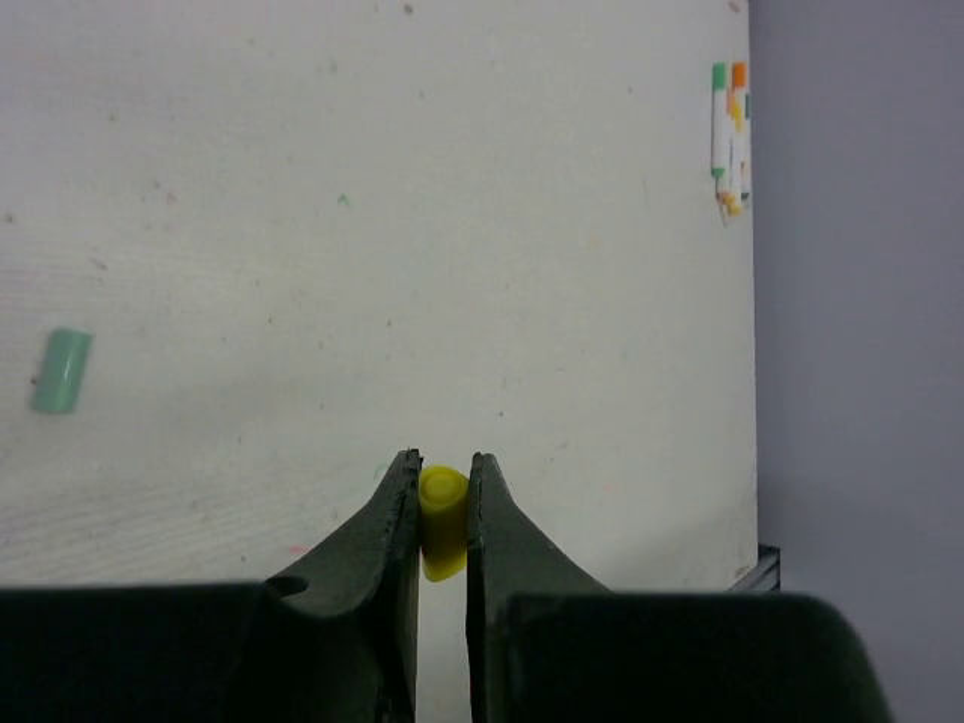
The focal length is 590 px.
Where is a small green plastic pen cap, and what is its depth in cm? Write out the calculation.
Position in the image: (68, 345)
Edge pixels: (51, 412), (72, 330)
Size in the image = √((72 − 51)² + (412 − 330)²) = 85 px
Actual size ≈ 3.1 cm
Depth = focal length × actual size / size in the image = 590 × 3.1 / 85 = 21.5 cm
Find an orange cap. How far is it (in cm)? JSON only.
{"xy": [738, 67], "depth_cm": 67.7}
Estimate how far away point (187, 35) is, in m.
0.25
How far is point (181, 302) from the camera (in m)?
0.25
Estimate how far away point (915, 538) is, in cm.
66.3
